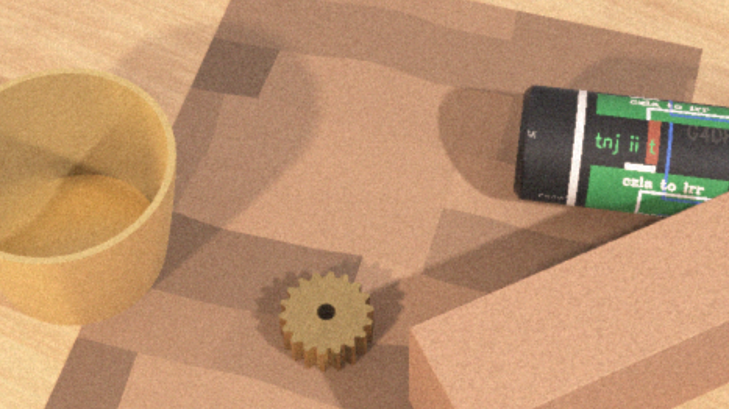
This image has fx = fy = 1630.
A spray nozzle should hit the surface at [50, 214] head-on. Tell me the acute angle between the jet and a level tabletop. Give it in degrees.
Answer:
90
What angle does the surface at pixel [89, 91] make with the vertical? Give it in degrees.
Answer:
7
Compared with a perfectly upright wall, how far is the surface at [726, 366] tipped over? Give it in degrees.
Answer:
0
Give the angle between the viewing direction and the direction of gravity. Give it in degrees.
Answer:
34
